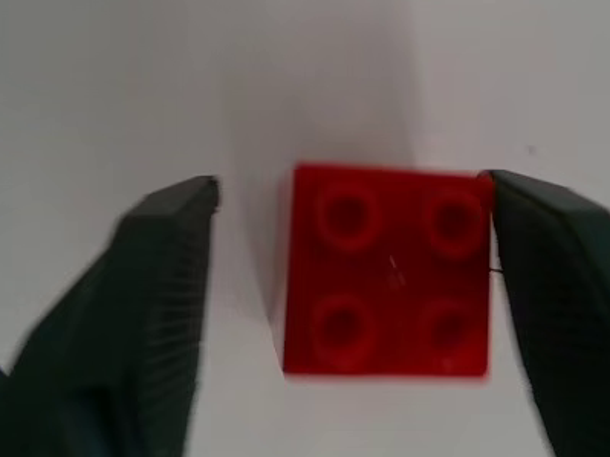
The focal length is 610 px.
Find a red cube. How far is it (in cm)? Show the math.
Pixel: (387, 268)
Opposite edges: (385, 376), (391, 168)
Size in the image = √((391 − 385)² + (376 − 168)²) = 208 px
Actual size ≈ 3.1 cm
Depth = focal length × actual size / size in the image = 610 × 3.1 / 208 = 9.1 cm
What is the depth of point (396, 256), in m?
0.092
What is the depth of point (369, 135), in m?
0.126
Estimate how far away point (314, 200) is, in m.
0.092
